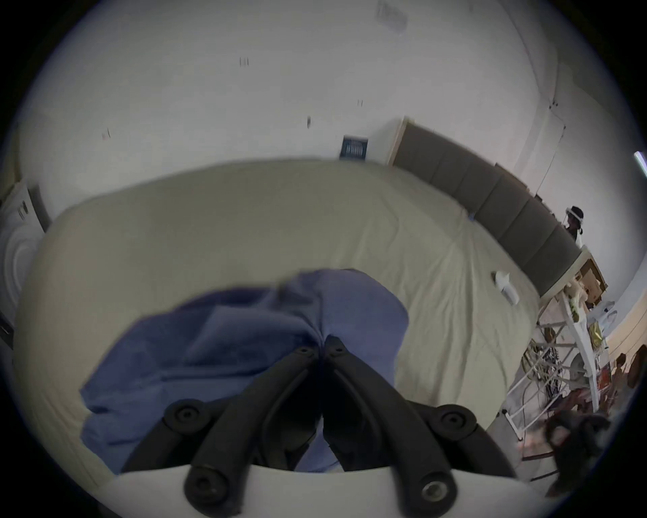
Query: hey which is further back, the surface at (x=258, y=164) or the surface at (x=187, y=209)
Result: That would be the surface at (x=258, y=164).
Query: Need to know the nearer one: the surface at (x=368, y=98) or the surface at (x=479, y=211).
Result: The nearer one is the surface at (x=479, y=211).
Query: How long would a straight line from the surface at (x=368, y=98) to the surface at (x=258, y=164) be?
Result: Around 69.4 cm.
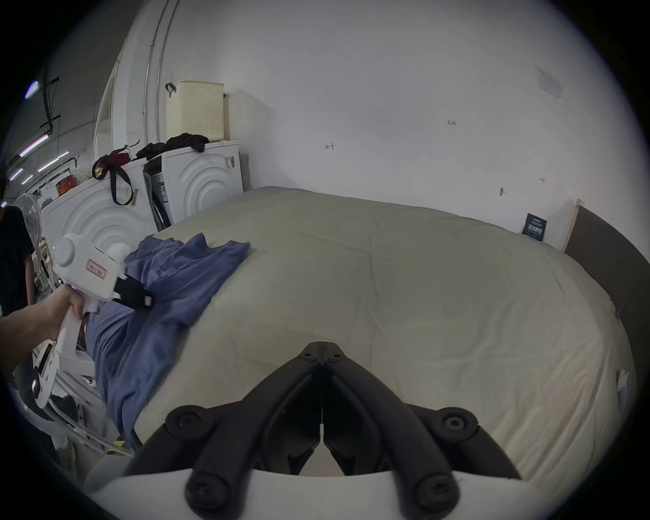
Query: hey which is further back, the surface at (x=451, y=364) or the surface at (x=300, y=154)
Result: That would be the surface at (x=300, y=154).
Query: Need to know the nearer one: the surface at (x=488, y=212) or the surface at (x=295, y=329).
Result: The nearer one is the surface at (x=295, y=329).
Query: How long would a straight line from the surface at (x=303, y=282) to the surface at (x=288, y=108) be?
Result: Around 112.4 cm.
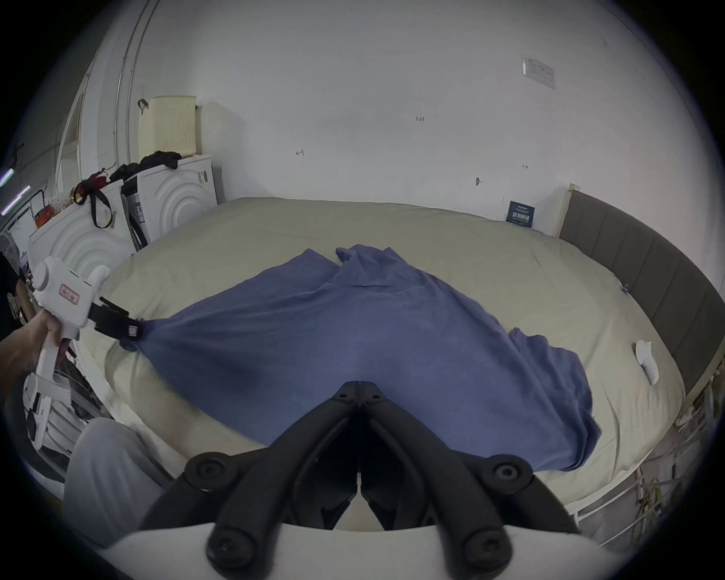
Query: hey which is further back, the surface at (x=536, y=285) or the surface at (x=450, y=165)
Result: That would be the surface at (x=450, y=165).
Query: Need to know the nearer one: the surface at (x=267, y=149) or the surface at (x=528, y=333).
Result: The nearer one is the surface at (x=528, y=333).
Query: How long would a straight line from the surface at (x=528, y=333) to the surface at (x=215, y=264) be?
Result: Around 69.6 cm.
